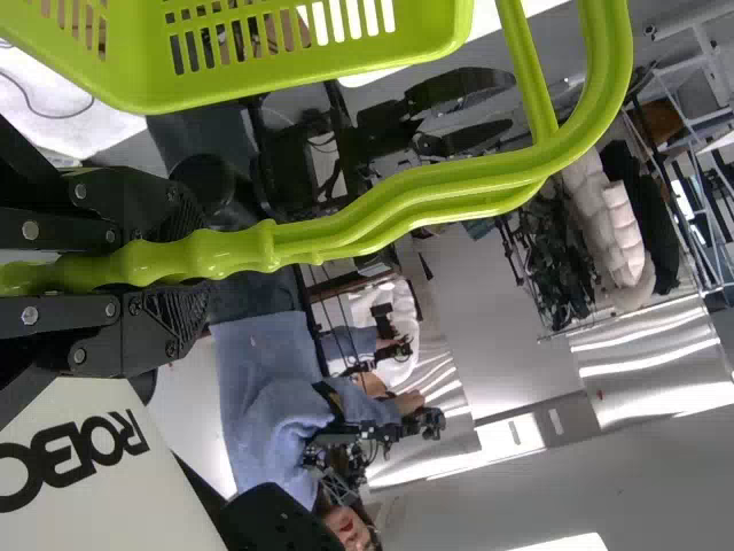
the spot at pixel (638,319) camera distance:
334.2 centimetres
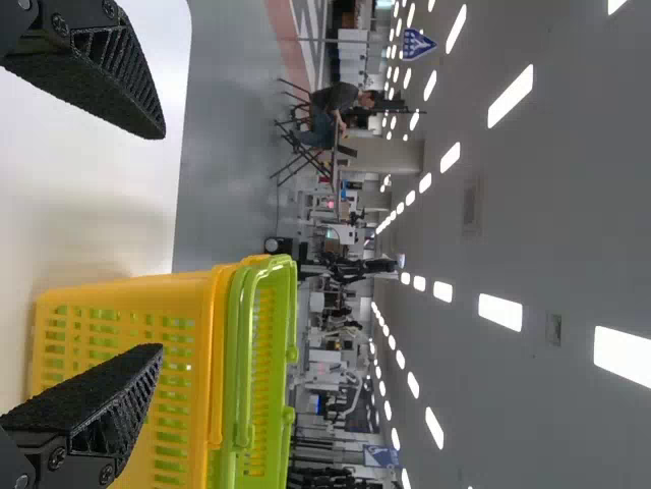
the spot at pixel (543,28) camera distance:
383.2 centimetres
